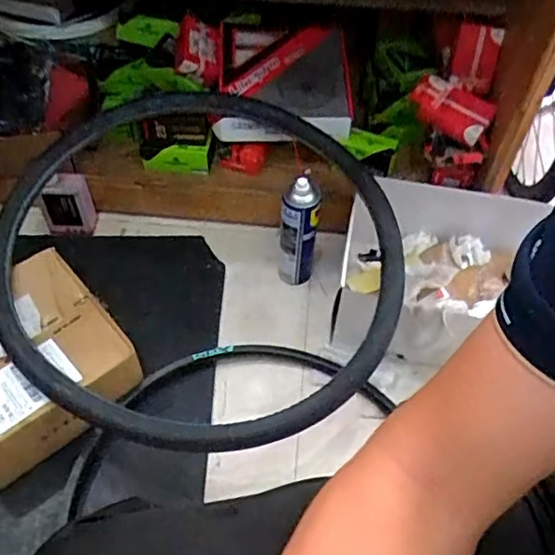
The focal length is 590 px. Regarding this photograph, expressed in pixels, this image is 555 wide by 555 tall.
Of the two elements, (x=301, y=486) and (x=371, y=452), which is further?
(x=301, y=486)

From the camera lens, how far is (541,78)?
3.004 ft

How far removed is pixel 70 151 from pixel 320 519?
0.932m

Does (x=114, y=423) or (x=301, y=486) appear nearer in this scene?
(x=301, y=486)

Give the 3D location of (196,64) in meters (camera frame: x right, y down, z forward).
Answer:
(-0.161, -0.425, 1.176)

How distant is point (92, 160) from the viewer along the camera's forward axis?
113.1cm

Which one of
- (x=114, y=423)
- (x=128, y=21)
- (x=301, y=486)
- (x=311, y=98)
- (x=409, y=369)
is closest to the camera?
(x=301, y=486)

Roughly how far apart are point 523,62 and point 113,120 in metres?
0.746

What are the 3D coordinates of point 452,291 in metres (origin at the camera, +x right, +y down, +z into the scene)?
(0.323, 0.027, 1.089)

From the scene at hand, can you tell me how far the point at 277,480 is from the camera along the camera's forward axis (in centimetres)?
96.5

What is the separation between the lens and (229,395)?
100.1 centimetres

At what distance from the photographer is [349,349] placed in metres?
1.069

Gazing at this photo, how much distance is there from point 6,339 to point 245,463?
16.29 inches

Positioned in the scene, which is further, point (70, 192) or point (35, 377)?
point (70, 192)

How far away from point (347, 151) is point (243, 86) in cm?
23.9

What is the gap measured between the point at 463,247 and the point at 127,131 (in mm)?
679

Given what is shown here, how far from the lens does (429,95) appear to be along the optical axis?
109.8 cm

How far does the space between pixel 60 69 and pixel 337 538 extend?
1024 mm

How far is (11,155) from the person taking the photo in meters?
1.076

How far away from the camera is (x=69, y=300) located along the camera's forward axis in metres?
0.951

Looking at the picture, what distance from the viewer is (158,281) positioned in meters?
1.236

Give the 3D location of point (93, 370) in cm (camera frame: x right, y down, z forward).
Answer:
(-27.5, 13.9, 88.6)

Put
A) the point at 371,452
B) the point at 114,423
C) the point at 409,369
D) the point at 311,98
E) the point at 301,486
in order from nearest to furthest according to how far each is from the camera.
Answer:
the point at 371,452 → the point at 301,486 → the point at 114,423 → the point at 409,369 → the point at 311,98
